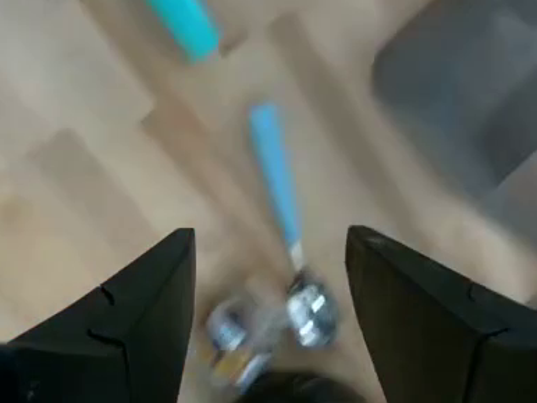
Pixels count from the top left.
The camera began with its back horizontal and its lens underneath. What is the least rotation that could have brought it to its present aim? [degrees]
24

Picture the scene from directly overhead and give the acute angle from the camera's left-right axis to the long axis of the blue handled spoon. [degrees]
73

